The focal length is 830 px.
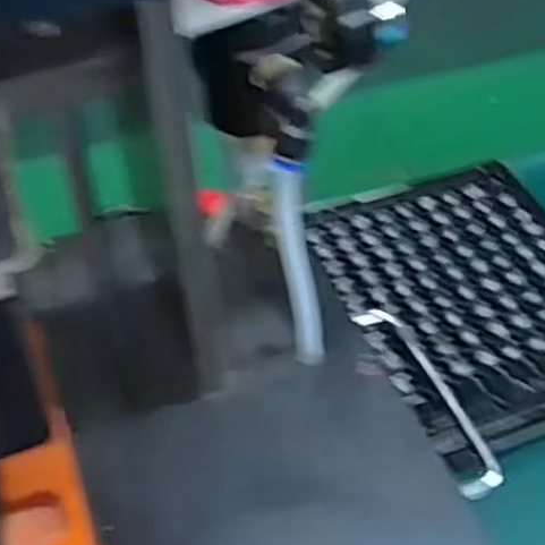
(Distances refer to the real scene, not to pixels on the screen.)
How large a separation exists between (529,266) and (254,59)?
0.872 ft

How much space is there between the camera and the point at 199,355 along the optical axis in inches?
11.45

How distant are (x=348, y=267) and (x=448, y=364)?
0.080 metres

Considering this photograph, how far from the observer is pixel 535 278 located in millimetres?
457

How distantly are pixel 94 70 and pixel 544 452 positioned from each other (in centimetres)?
31.7

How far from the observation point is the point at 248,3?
0.236 metres

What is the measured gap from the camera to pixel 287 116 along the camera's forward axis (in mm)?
251

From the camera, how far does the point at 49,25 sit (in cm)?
22.3

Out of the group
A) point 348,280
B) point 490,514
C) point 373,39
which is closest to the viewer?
point 373,39

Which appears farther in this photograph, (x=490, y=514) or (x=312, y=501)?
(x=490, y=514)

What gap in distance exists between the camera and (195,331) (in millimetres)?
287

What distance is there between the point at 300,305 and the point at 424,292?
0.519ft

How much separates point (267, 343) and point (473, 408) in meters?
0.130

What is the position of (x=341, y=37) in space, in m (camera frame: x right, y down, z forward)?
(0.023, -0.078, 0.268)

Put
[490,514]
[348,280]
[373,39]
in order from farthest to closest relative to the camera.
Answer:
1. [348,280]
2. [490,514]
3. [373,39]

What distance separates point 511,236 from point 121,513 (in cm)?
28.9

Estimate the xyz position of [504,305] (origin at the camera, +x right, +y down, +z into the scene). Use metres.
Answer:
(0.122, 0.016, 0.443)

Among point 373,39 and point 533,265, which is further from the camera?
point 533,265

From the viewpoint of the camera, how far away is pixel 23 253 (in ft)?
0.533

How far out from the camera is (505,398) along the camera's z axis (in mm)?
406

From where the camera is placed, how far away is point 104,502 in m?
0.286

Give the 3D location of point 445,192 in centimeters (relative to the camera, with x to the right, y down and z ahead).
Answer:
(10.5, -4.9, 50.1)
